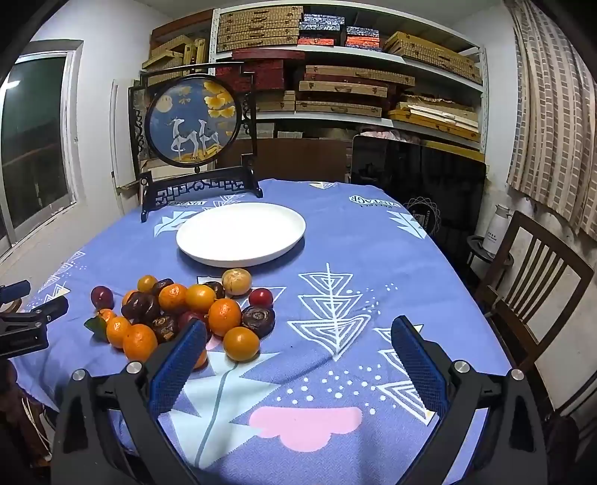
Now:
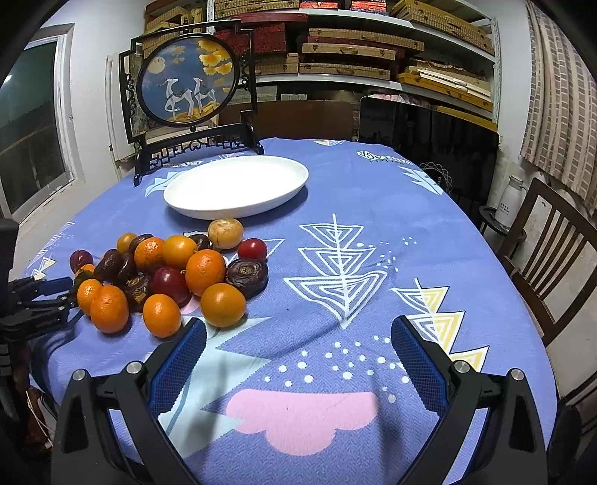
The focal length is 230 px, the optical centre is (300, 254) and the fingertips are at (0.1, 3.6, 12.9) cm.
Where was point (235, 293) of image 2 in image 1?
[251, 334]
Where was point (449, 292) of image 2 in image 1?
[423, 329]
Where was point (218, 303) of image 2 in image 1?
[238, 342]
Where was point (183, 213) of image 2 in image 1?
[196, 260]
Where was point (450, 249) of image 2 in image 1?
[428, 291]
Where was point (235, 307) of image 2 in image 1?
[252, 346]
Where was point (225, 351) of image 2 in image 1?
[246, 379]
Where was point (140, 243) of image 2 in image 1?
[164, 288]
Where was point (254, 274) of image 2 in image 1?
[264, 319]
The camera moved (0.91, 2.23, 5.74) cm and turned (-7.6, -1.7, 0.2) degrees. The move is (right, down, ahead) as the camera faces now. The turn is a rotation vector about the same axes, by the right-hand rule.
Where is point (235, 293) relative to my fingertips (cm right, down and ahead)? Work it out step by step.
In image 1: (251, 334)
Lens distortion: small
With the camera's turn undone = (251, 334) rotated by (7.6, 1.7, -0.2) degrees = (260, 301)
Disparity in x = 260 − 235 = 25 px
Pixels from centre = 260 − 300 = -40 px
Depth = (focal length × move right − pixels from centre × move ahead) / disparity = (230 × 0.91 − (-40) × 5.74) / 25 = (209.3 − (-229.6)) / 25 = 438.9 / 25 = 17.6 cm
Right of the camera ≈ -5.2 cm
Down from the camera ≈ 3.1 cm
From the fingertips = (right, down, depth) − fingertips = (-5.2, 3.1, 17.6) − (0.1, 3.6, 12.9) = (-5.3, -0.5, 4.7) cm
Between the fingers? no
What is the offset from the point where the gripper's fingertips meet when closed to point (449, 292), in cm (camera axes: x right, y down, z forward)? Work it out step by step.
In image 1: (423, 329)
Lens distortion: too large to triangulate
Depth ≈ 20.5 cm
Right of the camera ≈ 15.9 cm
Down from the camera ≈ 4.0 cm
From the fingertips = (right, down, depth) − fingertips = (15.9, 4.0, 20.5) − (0.1, 3.6, 12.9) = (15.8, 0.4, 7.6) cm
Between the fingers? no
